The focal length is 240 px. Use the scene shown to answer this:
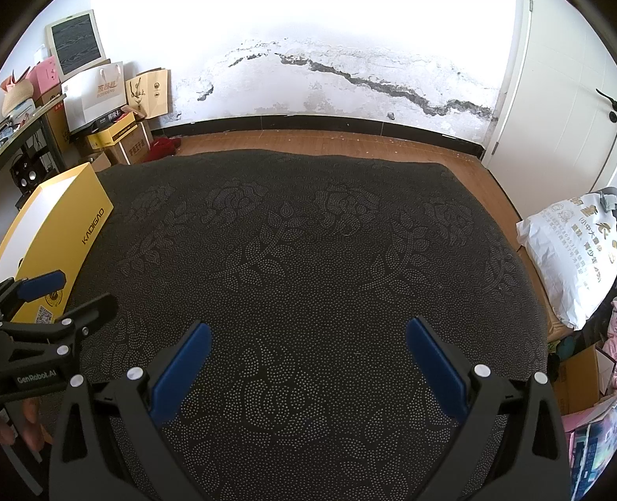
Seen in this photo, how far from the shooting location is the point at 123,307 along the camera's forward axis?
219mm

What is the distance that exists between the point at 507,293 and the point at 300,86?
146.5 cm

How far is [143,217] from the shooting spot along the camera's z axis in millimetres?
314

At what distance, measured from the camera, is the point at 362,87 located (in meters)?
1.18

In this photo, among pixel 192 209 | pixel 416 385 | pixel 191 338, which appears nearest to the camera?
pixel 191 338

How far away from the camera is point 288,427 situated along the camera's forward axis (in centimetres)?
16.0

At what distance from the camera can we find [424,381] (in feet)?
0.59

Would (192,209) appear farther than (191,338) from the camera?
Yes

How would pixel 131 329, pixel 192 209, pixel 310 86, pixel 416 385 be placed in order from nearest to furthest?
1. pixel 416 385
2. pixel 131 329
3. pixel 192 209
4. pixel 310 86

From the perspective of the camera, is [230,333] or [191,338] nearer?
[191,338]

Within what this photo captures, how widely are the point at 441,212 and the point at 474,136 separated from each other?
1554mm

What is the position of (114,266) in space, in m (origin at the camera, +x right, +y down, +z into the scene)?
(-0.273, 0.022, 0.256)

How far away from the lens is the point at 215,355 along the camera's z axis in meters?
0.20

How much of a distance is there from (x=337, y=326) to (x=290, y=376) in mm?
64

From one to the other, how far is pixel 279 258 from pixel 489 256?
0.29 m

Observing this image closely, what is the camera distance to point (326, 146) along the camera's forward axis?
129.7cm

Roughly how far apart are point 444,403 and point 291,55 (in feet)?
5.07

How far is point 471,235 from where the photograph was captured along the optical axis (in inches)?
11.63

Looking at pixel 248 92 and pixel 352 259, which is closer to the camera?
pixel 352 259

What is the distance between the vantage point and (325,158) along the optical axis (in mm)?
404

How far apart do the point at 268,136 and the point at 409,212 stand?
1.32 metres

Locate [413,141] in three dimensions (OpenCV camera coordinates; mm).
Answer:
(709, -742, 1404)

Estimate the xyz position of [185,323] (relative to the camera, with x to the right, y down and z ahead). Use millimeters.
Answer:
(-126, 74, 216)
